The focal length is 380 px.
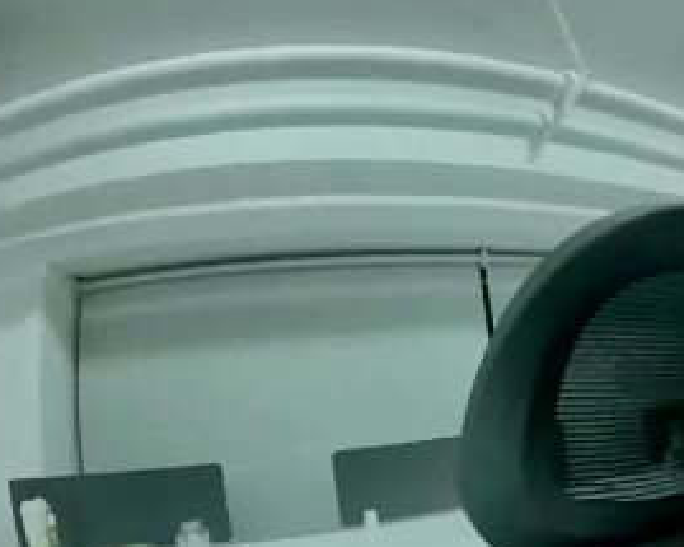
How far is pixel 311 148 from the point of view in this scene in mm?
1426

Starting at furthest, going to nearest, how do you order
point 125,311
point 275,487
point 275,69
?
point 125,311 > point 275,487 > point 275,69

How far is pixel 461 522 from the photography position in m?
0.878

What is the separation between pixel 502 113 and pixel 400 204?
49.3 cm

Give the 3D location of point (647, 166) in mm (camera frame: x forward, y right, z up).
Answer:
(1379, 1256, 559)

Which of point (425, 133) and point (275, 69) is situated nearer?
point (275, 69)

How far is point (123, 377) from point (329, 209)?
998mm

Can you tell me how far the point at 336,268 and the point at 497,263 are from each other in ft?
2.238

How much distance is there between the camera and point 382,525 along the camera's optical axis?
98.3 centimetres

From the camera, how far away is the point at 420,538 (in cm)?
82.4

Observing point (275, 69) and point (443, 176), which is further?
point (443, 176)

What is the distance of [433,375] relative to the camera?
1442 millimetres

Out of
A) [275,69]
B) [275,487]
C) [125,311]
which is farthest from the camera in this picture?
[125,311]

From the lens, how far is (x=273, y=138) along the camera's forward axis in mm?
1434

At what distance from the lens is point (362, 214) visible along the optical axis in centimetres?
148.5

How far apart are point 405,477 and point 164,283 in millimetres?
1188

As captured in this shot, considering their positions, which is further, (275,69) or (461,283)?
(461,283)

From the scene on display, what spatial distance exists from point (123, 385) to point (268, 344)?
58.8 cm

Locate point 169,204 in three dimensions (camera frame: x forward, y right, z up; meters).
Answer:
(1.524, -0.648, 0.272)

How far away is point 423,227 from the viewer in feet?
4.892

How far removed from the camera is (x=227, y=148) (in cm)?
142.8

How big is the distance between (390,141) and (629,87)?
976 millimetres

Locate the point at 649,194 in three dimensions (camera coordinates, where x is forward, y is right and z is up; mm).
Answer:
(1449, 1347, 459)
